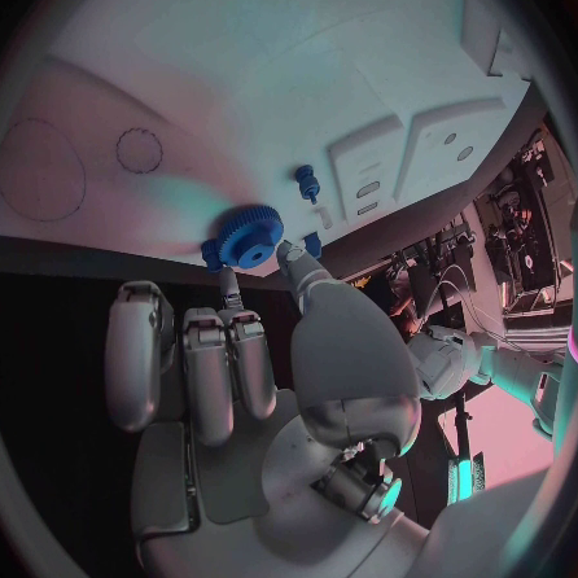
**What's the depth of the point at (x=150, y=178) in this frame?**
6.9 cm

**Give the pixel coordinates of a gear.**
(x=248, y=233)

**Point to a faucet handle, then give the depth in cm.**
not in the image

